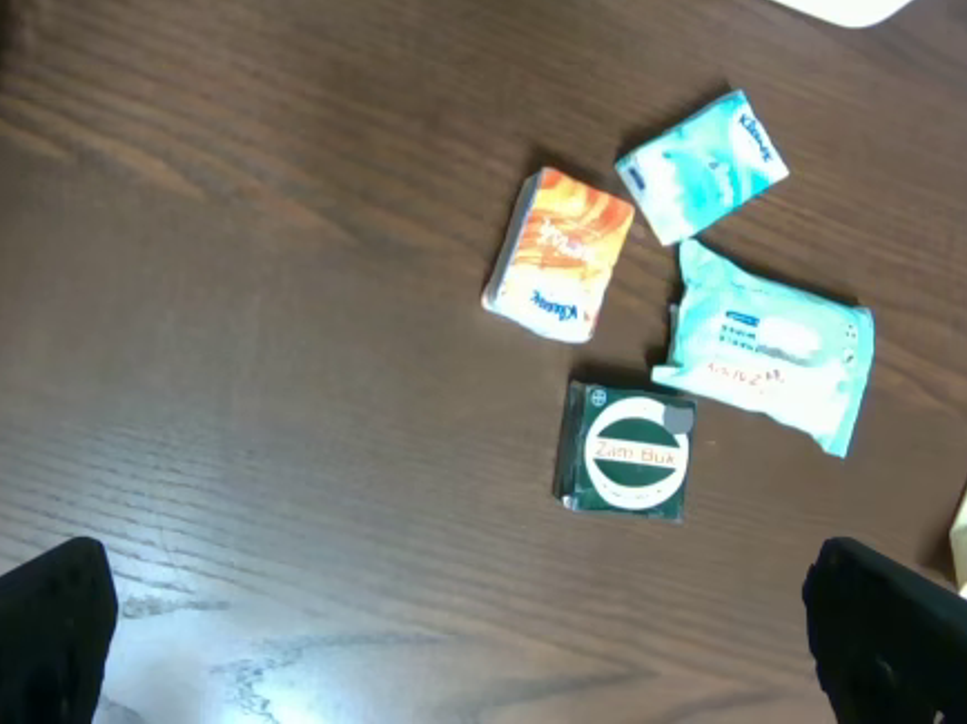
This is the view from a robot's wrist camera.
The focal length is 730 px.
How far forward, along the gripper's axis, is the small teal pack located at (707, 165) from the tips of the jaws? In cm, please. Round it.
approximately 30 centimeters
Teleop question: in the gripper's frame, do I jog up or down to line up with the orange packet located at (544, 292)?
down
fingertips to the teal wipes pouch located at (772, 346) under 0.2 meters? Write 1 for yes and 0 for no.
0
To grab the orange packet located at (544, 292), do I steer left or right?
right
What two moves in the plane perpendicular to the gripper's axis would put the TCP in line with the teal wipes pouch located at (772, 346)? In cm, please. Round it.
16 centimeters to the right and 10 centimeters down
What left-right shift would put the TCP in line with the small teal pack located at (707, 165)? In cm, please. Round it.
13 centimeters to the right
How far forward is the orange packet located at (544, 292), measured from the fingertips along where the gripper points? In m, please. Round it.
approximately 0.25 meters
